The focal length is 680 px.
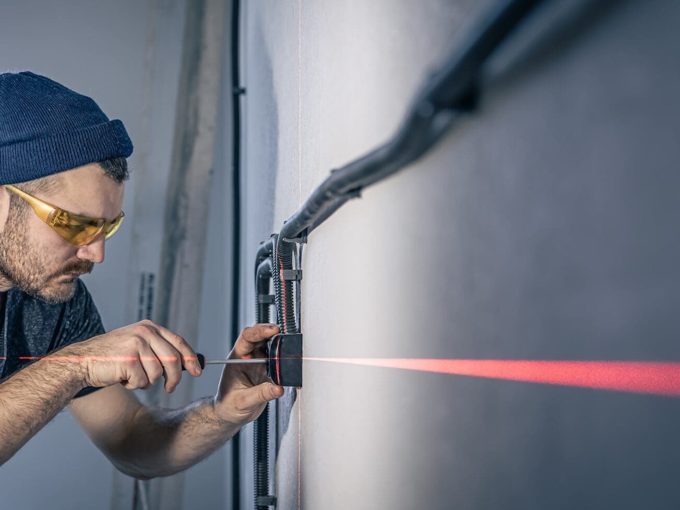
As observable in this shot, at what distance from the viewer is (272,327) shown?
3.54 ft

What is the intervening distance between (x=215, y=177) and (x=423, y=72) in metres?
1.80

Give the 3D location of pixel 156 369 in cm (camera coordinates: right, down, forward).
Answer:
(-28, 17, 102)

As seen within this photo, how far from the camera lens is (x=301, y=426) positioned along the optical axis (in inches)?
42.1

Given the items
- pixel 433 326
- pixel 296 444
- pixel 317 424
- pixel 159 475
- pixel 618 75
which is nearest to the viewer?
pixel 618 75

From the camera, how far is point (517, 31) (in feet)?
1.10

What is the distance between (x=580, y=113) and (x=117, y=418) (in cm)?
129

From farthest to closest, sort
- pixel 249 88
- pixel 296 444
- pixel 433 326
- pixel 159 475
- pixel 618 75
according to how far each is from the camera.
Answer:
pixel 249 88 > pixel 159 475 > pixel 296 444 > pixel 433 326 > pixel 618 75

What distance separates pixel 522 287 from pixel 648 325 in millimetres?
106

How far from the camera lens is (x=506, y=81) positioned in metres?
0.37

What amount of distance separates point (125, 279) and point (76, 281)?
85 centimetres

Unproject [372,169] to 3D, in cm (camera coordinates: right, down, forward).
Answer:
(2, -7, 54)

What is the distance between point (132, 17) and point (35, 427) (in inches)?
66.0

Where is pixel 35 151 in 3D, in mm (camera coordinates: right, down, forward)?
(-524, -177, 1136)

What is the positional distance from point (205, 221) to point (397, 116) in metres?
1.70

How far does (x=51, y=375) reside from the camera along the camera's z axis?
103 centimetres

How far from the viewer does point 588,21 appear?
0.96 ft

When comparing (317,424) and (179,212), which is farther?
(179,212)

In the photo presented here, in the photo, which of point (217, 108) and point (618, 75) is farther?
point (217, 108)

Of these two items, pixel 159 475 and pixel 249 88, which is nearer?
pixel 159 475

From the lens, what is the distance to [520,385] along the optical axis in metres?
0.37

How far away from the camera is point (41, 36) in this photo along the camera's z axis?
2206 mm

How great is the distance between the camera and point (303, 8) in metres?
1.03
